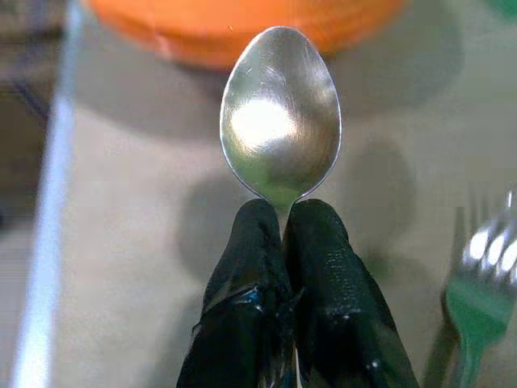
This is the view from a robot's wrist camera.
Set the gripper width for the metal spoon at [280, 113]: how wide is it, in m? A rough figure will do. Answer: 0.05m
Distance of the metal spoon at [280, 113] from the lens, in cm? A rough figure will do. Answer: 11cm
